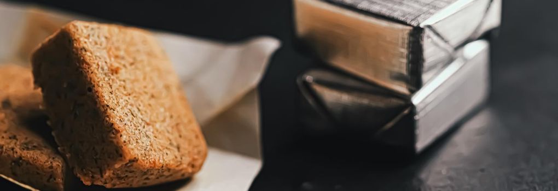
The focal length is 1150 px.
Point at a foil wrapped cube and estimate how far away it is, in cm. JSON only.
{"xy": [394, 107], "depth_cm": 21.4}
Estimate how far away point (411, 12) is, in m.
0.208
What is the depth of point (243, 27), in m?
0.278
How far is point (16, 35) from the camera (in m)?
0.268
